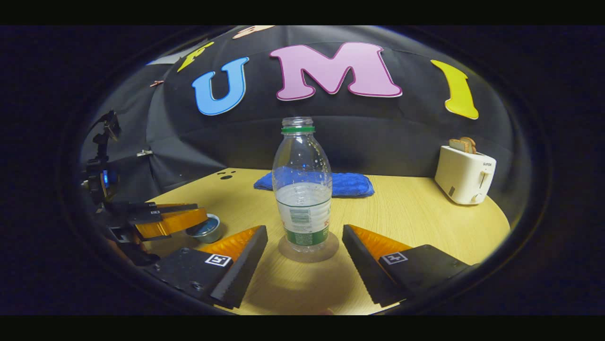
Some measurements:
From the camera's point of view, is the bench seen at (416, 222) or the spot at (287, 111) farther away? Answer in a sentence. Depth comparison of the spot at (287, 111) and the bench seen at (416, 222): the farther is the spot at (287, 111).
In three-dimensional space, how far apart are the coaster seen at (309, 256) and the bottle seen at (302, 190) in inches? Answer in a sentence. The actual distance between the coaster seen at (309, 256) and the bottle seen at (302, 190) is close to 4.7 inches.
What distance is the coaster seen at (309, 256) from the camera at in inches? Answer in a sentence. The depth of the coaster seen at (309, 256) is 6.9 inches.
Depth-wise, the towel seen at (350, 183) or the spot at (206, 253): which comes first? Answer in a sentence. Comparing the towel seen at (350, 183) with the spot at (206, 253), the nearer to the camera is the spot at (206, 253).
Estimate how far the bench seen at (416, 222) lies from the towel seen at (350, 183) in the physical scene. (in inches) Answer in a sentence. The straight-line distance between the towel seen at (350, 183) and the bench seen at (416, 222) is 8.7 inches.
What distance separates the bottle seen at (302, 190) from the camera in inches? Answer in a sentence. The camera is separated from the bottle seen at (302, 190) by 5.3 inches.
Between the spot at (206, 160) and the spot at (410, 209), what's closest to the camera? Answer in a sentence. Of the spot at (206, 160) and the spot at (410, 209), the lower depth value goes to the spot at (410, 209).
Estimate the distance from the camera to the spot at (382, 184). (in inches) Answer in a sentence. The scene depth at the spot at (382, 184) is 15.8 inches.
